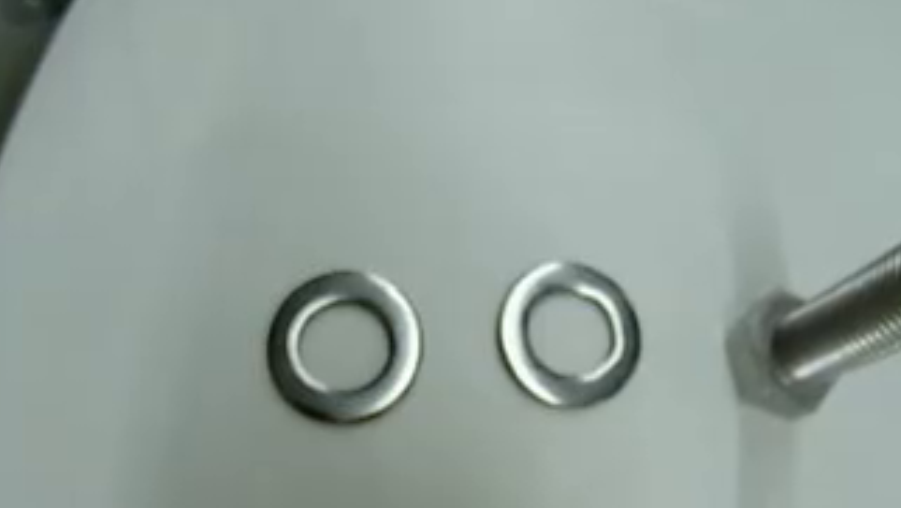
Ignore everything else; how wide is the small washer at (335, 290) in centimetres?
3.6 centimetres
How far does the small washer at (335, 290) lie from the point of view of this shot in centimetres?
14.1 centimetres, roughly.
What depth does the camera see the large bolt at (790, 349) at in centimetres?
It's 11.8 centimetres away.
